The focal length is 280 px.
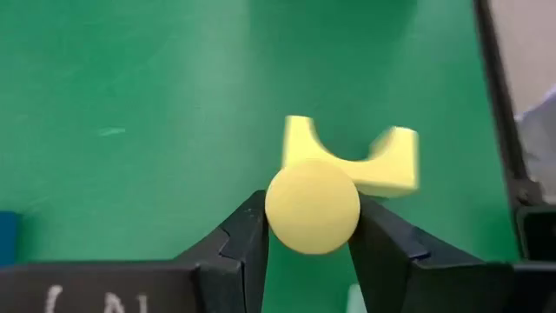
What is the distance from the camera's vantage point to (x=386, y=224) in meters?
0.076

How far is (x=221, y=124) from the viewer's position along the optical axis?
156 millimetres

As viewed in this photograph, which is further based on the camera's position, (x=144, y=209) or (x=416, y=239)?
(x=144, y=209)

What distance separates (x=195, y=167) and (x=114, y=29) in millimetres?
99

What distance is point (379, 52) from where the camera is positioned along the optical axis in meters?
0.174

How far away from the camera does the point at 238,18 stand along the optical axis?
0.174m

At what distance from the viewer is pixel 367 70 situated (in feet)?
0.557

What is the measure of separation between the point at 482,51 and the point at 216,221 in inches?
7.66

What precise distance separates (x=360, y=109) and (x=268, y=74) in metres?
0.058

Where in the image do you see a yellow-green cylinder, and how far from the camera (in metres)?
(312, 207), 0.085 metres

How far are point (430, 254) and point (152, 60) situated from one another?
0.549ft

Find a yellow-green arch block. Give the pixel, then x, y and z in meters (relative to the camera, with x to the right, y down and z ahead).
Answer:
[388,167], at (0.047, 0.003, 0.123)

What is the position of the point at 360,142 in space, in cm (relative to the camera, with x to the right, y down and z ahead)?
(4.5, -1.0, 15.8)

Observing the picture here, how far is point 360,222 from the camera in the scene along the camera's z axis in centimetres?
8.5

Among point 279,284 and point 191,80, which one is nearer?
point 279,284

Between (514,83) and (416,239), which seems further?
(514,83)

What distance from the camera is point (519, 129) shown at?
0.166m

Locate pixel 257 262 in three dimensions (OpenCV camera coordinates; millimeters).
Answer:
(-6, 29, 79)

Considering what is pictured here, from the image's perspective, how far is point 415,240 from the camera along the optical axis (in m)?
0.067
